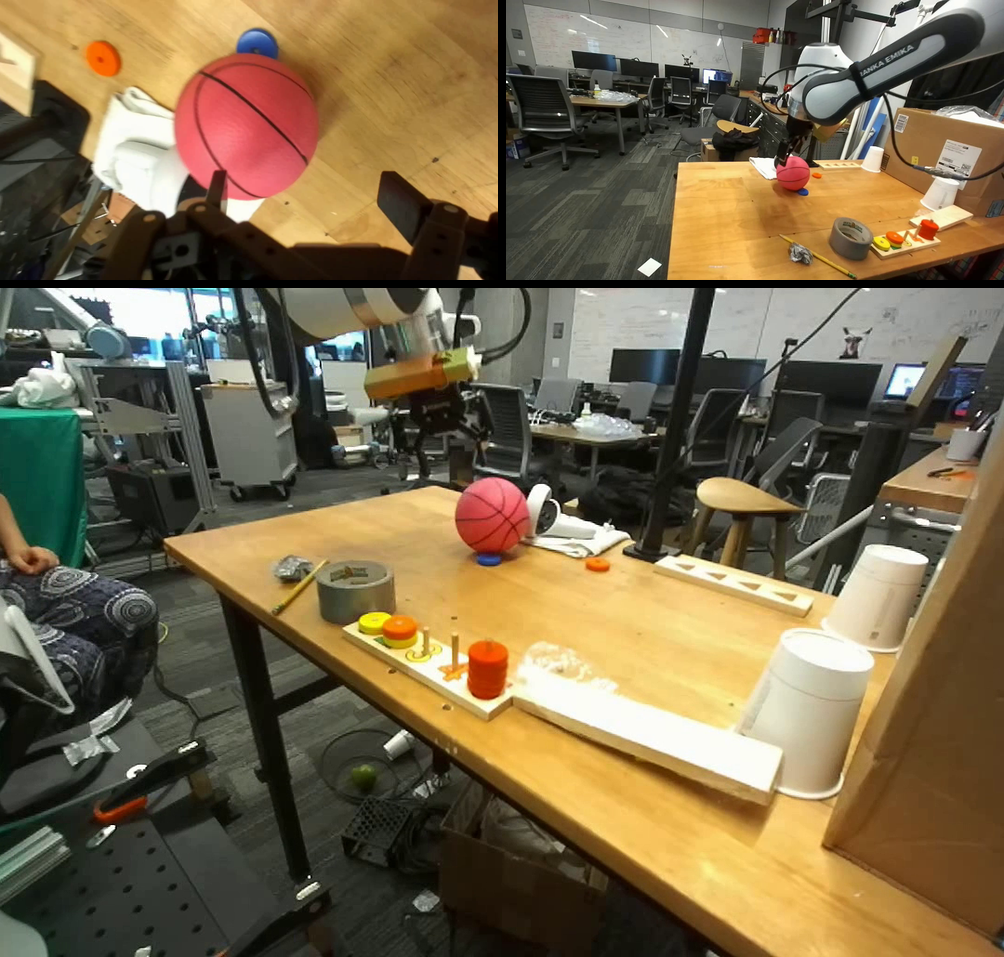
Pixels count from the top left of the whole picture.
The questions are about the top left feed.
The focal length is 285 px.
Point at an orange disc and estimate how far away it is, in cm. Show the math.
Location: (103, 59)
Edges: (103, 40), (103, 76)
Span in the image = 76 - 40 = 36 px
True span ≈ 3.7 cm
Depth = focal length × true span / span in the image = 285 × 3.7 / 36 = 29.3 cm
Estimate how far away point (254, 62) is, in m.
0.20
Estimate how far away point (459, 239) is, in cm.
9.1
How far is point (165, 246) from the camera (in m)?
0.11
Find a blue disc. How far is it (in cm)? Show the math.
Location: (258, 42)
Edges: (239, 39), (277, 45)
Span in the image = √((277 - 239)² + (45 - 39)²) = 38 px
True span ≈ 3.4 cm
Depth = focal length × true span / span in the image = 285 × 3.4 / 38 = 25.5 cm
